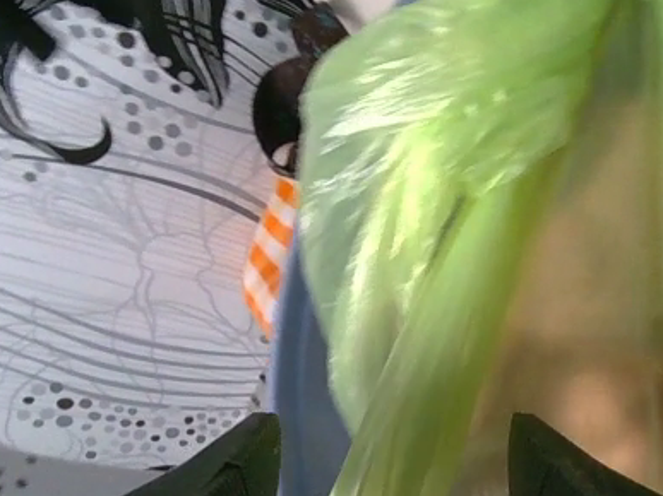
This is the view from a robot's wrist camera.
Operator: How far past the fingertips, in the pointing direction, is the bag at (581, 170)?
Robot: About 5.9 cm along the axis.
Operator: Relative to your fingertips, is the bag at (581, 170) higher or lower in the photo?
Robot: The bag at (581, 170) is higher in the photo.
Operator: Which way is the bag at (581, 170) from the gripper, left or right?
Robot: Easy: right.
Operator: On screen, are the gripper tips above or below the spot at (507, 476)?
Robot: The gripper tips appear above the spot at (507, 476) in the picture.
